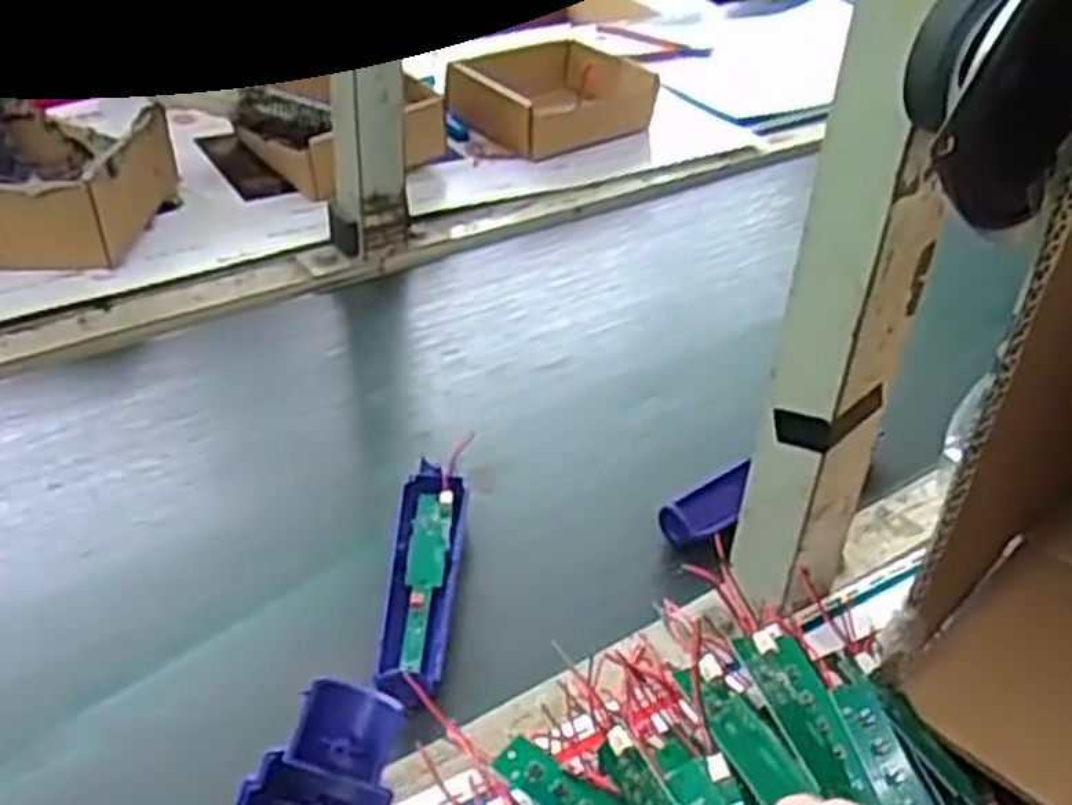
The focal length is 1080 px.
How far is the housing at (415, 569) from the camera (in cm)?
57.1
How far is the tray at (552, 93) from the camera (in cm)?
108.6
